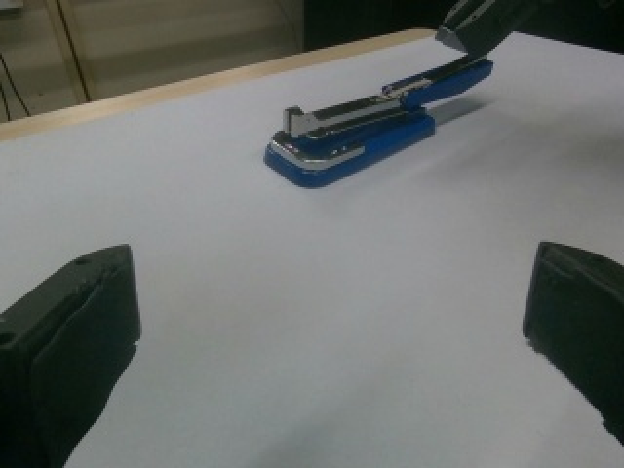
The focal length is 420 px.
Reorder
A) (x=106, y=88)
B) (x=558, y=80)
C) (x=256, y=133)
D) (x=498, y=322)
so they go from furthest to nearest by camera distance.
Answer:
(x=106, y=88)
(x=558, y=80)
(x=256, y=133)
(x=498, y=322)

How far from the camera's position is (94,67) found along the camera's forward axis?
1.293 meters

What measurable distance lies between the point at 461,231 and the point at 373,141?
0.092 metres

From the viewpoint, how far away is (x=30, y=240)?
0.223 m

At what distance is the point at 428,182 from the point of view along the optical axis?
0.914 feet

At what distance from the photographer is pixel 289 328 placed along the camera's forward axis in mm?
183

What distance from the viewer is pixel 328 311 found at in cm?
19.2

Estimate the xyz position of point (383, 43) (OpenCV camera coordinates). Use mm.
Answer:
(99, -267, 599)

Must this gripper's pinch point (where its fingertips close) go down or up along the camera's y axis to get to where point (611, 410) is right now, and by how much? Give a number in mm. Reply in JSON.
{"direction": "down", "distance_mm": 22}

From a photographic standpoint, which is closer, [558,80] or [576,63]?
[558,80]

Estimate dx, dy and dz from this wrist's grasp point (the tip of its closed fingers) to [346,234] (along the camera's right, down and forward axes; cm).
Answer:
(1.5, -0.7, 12.0)

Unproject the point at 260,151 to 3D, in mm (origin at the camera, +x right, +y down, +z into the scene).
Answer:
(-38, -60, 307)

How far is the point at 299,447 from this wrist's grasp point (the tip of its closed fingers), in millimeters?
73

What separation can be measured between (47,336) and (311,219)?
0.189 m

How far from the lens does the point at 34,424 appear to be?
0.059 m

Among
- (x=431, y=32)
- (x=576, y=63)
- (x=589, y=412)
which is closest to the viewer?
(x=589, y=412)

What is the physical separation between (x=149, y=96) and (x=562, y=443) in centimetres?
45.2

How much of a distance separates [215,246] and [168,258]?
25 mm

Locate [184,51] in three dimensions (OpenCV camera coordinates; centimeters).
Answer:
(-44.6, -63.7, 145.2)

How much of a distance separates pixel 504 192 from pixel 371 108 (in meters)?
0.103

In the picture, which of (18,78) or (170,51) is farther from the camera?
(170,51)

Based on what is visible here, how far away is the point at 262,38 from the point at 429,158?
151.0 cm

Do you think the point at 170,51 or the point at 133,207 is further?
the point at 170,51

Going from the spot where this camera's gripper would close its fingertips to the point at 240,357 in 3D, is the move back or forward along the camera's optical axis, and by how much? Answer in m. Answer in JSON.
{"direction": "forward", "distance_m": 0.057}

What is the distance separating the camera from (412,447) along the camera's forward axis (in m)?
0.146

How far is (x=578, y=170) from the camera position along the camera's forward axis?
29.5 cm

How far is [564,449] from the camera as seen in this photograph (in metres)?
0.148
